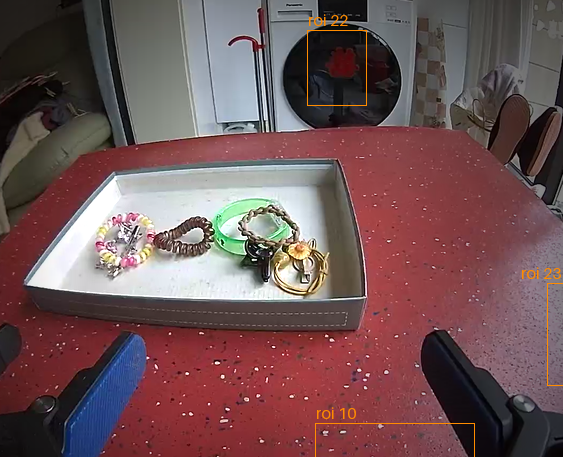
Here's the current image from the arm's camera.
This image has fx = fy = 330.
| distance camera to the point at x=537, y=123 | 74 centimeters |
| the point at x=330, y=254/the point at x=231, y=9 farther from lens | The point at x=231, y=9 |
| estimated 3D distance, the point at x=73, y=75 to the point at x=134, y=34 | 53 centimeters |
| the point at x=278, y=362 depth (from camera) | 21 centimeters |
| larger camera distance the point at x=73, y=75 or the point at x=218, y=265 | The point at x=73, y=75 |
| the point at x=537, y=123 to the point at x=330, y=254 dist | 93 centimeters |
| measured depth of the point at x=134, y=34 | 90 centimeters |
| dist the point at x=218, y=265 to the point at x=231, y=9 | 125 centimeters |
